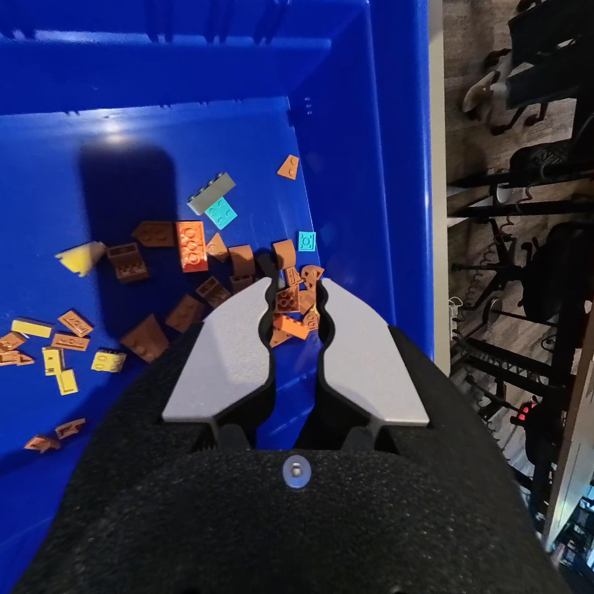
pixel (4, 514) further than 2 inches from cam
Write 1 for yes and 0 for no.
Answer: 1
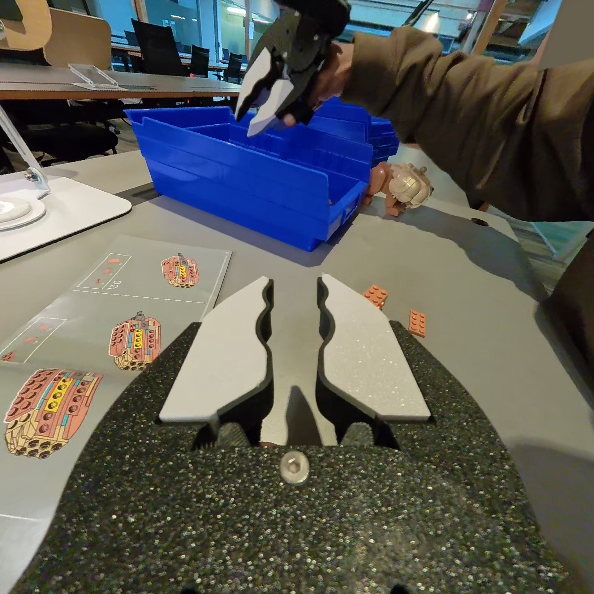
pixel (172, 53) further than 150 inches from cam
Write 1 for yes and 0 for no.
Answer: 0
